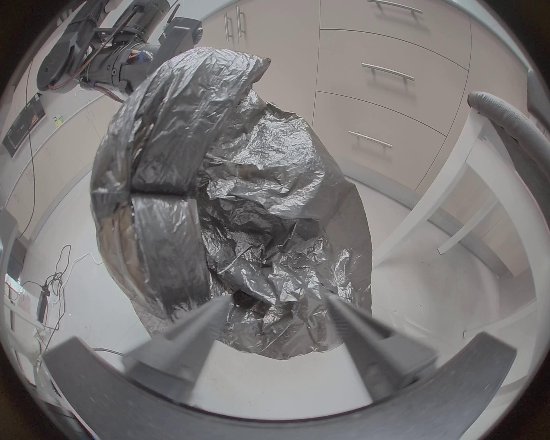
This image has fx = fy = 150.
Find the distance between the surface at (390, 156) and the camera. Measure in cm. About 40.4 cm.
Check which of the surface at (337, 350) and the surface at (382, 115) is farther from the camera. The farther one is the surface at (382, 115).
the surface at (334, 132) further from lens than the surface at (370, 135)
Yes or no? Yes.
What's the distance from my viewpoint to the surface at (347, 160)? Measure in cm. Somewhere near 53.6 cm.
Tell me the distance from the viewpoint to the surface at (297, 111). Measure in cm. Roughly 50.9 cm.
